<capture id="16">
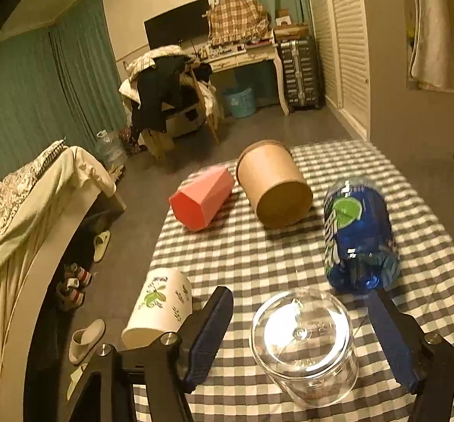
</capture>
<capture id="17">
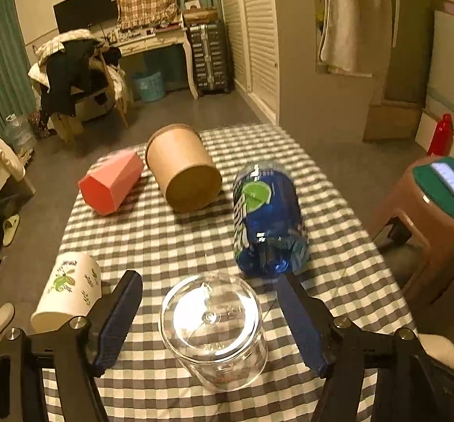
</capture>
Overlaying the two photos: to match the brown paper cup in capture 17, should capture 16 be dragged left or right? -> left
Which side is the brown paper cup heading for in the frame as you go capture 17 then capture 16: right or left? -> right
